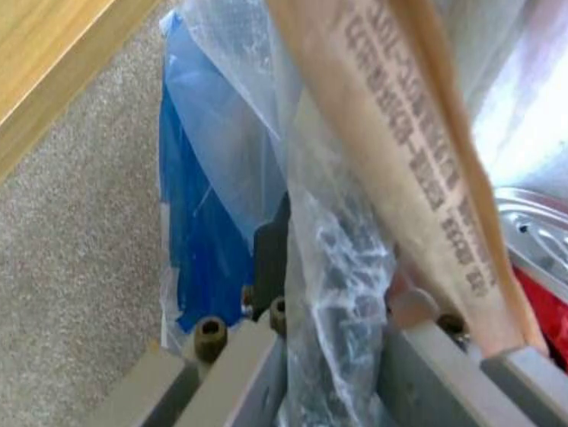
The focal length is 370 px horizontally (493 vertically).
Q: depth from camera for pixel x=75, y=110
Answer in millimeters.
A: Approx. 342 mm.
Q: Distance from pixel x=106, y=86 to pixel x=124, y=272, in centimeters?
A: Approx. 13.6 cm.
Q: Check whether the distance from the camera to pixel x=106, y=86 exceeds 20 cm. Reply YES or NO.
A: YES.
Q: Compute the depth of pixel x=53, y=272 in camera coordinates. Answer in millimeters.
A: Approx. 332 mm.
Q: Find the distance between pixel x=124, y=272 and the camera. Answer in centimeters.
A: Approx. 35.4 cm.
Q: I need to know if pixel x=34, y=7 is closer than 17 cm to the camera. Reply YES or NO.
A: NO.
